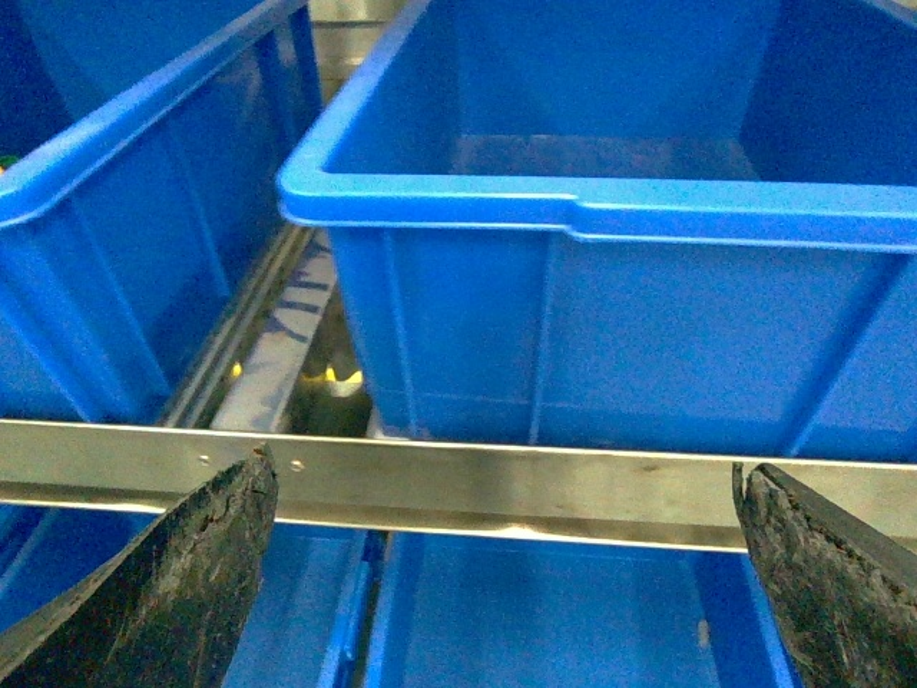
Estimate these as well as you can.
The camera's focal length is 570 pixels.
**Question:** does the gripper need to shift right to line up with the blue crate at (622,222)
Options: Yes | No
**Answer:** Yes

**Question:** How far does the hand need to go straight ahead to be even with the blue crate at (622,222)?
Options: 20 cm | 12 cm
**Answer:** 12 cm

